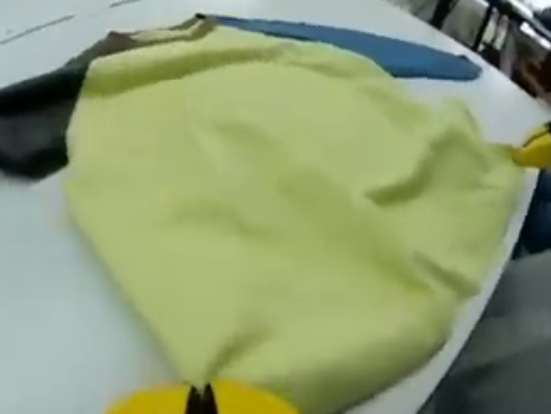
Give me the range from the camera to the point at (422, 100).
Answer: 37.9 centimetres.
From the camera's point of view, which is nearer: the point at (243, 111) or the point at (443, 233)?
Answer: The point at (443, 233).
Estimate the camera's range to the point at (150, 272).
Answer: 16.9 centimetres.
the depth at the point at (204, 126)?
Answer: 26.0 centimetres.
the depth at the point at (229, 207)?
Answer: 20.7 centimetres.
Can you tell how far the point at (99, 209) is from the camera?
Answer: 19.3 centimetres.
